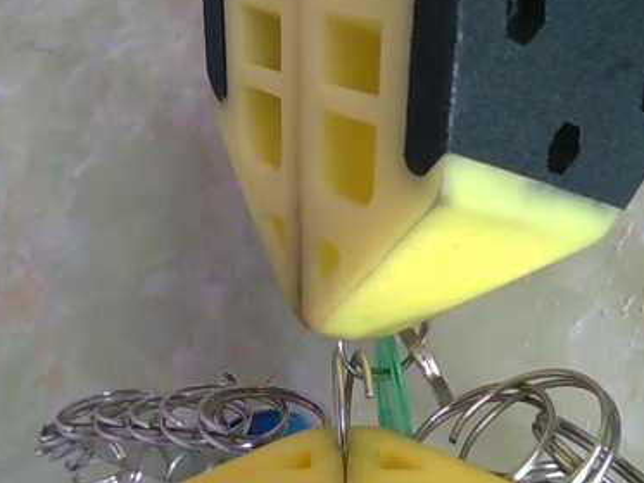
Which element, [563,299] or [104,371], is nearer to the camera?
[563,299]

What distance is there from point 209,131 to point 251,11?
246 mm

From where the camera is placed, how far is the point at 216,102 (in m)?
0.101

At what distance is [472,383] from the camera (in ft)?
0.778

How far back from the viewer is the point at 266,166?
0.305ft

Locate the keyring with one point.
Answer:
[342,392]

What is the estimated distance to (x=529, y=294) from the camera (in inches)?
9.72

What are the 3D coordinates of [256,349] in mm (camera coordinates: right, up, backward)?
(-25, -41, -266)

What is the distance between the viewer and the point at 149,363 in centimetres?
27.5

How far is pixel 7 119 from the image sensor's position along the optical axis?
0.374 m

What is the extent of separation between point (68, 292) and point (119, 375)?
0.171 feet

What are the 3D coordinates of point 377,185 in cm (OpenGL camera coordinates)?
(0.6, 0.6, -7.3)

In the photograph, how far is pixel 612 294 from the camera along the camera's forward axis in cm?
23.9

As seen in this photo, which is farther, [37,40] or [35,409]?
[37,40]

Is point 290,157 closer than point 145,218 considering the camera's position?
Yes

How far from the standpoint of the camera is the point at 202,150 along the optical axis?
324mm

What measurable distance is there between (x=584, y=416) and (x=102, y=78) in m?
0.293

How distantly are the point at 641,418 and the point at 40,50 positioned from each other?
0.365 m

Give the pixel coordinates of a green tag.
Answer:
[385,366]
